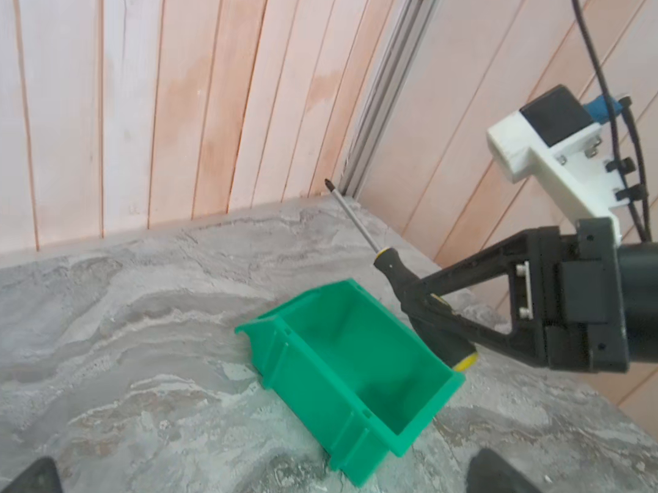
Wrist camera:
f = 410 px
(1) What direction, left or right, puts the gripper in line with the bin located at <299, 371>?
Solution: right
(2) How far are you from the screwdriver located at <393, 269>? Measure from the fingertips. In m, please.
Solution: ~0.186 meters
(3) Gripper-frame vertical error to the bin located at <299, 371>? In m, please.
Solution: down: 0.175 meters
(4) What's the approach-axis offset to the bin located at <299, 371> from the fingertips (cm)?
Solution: ~20.5 centimeters
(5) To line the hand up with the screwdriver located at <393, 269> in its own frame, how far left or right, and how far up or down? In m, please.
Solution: right: 0.079 meters, down: 0.050 meters
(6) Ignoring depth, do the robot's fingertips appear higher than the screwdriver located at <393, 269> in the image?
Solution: no
